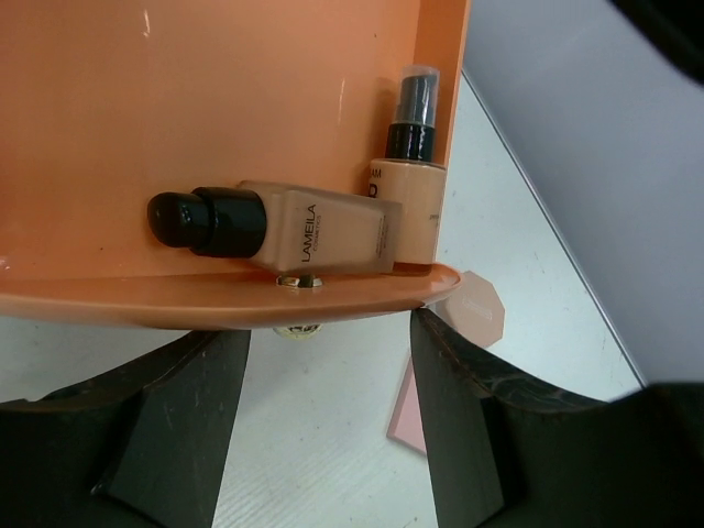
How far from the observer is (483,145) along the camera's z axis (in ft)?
1.624

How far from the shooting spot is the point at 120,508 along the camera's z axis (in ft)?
0.236

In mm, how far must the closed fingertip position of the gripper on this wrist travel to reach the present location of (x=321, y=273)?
29

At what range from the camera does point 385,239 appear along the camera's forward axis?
0.198 meters

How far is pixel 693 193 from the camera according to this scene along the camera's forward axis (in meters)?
0.447

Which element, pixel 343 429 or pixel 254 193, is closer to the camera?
pixel 254 193

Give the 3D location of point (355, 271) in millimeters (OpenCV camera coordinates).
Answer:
(5, 1, 186)

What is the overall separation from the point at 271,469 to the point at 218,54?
0.233 metres

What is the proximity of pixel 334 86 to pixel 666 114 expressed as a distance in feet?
1.378

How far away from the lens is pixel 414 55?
0.238 meters

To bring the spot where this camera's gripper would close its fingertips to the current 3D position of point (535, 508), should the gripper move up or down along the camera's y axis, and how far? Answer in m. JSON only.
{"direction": "down", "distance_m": 0.017}

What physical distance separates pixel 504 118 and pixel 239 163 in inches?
19.46

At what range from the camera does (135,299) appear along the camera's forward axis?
0.348ft

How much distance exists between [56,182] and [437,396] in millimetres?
126

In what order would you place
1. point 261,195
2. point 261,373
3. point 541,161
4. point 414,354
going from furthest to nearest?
point 541,161, point 261,373, point 261,195, point 414,354

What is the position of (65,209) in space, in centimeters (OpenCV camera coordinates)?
(-8.6, -1.8, 13.2)

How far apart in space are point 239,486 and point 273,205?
0.187 meters

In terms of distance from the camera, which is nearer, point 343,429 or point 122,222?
point 122,222

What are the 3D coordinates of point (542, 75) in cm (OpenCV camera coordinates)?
(24.1, -23.4, 51.9)

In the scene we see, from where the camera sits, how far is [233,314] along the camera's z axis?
0.105 meters

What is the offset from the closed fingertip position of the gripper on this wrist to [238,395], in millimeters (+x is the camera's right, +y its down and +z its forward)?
(-28, 24, -11)

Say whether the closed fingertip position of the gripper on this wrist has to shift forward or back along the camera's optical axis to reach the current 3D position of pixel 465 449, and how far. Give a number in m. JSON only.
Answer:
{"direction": "back", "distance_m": 0.068}

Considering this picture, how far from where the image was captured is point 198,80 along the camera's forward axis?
159 millimetres

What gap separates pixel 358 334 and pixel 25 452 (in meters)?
0.287

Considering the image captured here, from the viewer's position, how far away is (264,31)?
0.176 meters

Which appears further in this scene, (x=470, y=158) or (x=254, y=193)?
(x=470, y=158)

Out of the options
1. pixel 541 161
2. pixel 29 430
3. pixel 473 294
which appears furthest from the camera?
pixel 541 161
